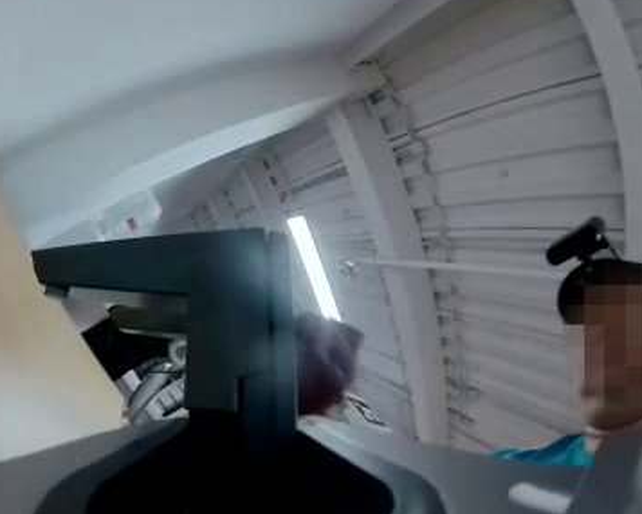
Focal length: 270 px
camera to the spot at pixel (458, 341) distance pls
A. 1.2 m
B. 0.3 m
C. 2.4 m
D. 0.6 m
C. 2.4 m
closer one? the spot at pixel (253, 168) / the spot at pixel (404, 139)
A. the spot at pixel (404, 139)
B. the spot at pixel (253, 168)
A. the spot at pixel (404, 139)
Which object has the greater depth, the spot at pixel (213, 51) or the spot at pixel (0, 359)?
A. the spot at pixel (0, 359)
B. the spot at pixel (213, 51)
B. the spot at pixel (213, 51)
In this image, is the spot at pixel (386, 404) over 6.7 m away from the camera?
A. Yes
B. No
B. No
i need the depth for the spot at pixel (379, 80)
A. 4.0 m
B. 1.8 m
B. 1.8 m
